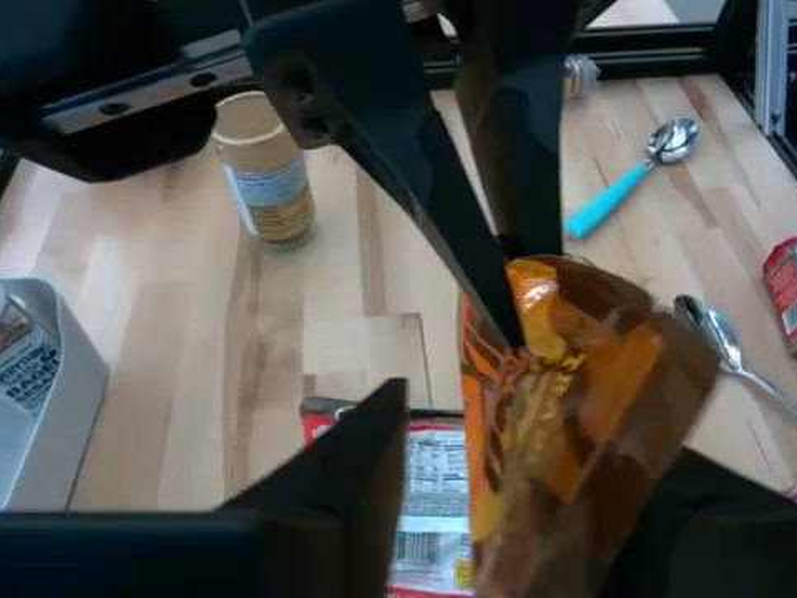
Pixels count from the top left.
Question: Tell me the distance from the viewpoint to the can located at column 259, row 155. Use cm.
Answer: Close to 36.2 centimeters.

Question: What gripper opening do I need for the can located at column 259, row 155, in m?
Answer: Probably around 0.056 meters.

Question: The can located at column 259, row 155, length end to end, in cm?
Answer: Looks like 11.8 centimeters.

